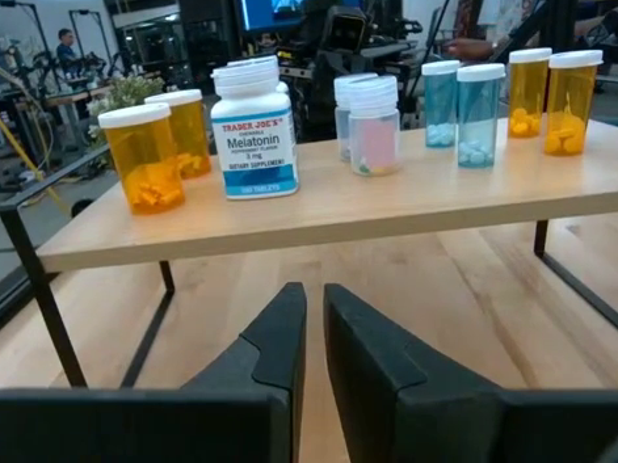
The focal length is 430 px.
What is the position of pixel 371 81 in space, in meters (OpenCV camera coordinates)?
(0.040, -0.096, 0.278)

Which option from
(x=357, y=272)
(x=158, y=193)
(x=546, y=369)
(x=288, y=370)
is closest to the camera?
(x=288, y=370)

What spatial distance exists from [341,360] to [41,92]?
459.1 cm

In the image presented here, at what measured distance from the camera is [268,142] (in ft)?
0.864

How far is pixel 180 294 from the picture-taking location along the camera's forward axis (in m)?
0.451

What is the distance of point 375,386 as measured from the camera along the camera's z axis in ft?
0.221

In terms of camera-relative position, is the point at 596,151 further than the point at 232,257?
No

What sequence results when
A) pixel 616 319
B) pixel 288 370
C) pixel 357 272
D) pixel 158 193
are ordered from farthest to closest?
pixel 357 272, pixel 616 319, pixel 158 193, pixel 288 370

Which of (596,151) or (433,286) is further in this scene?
(433,286)

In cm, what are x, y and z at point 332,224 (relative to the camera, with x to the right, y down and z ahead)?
(1.2, -0.4, 23.4)

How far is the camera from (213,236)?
235mm

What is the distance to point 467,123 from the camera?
0.911 feet

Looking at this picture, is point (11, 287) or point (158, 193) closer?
point (158, 193)

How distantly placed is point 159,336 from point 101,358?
53 millimetres

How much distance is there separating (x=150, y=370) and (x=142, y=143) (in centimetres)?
19.5

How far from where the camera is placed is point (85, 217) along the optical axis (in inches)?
11.20

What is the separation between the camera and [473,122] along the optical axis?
0.907 feet

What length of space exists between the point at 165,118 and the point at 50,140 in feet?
16.135

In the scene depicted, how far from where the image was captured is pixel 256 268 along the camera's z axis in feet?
1.597

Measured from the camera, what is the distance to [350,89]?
27.2cm

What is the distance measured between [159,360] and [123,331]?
6.8cm

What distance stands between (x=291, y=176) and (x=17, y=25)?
175.80 inches

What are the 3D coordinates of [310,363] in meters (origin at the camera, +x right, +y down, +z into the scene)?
(0.000, 0.106, 0.339)
